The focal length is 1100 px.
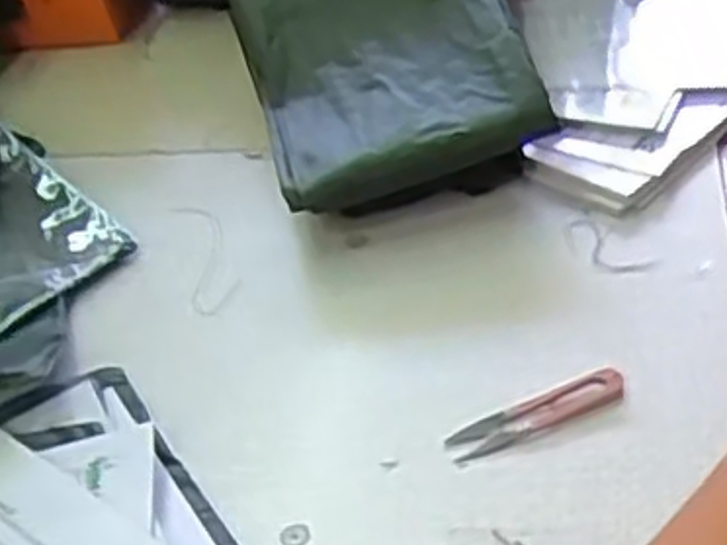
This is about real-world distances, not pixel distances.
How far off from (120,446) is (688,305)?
337 millimetres

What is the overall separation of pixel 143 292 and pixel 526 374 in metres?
0.254

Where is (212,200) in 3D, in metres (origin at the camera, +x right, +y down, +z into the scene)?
(-0.100, -0.048, 0.768)

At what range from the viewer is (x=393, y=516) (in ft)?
1.830

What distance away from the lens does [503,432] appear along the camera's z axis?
585mm

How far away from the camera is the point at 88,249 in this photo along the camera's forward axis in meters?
0.746

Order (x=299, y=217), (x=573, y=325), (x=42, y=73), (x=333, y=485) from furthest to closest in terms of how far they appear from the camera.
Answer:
(x=42, y=73), (x=299, y=217), (x=573, y=325), (x=333, y=485)

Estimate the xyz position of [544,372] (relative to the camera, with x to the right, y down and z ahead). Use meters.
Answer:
(0.102, 0.056, 0.614)

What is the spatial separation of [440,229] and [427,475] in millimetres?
212

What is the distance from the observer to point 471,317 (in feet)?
2.203

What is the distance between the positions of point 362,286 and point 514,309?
0.102 m

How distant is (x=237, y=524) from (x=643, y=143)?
395 millimetres

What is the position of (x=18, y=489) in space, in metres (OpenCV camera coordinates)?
(-0.174, 0.111, 0.581)

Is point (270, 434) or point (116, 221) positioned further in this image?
point (116, 221)

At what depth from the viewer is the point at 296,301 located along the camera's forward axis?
701mm

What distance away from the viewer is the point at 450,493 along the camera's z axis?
563 millimetres

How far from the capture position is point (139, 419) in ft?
2.032

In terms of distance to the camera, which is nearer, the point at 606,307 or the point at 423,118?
the point at 606,307

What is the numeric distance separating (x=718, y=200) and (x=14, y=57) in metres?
0.602

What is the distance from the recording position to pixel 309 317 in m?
0.691

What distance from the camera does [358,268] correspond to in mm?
721

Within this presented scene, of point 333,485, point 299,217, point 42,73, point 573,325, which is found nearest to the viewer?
point 333,485
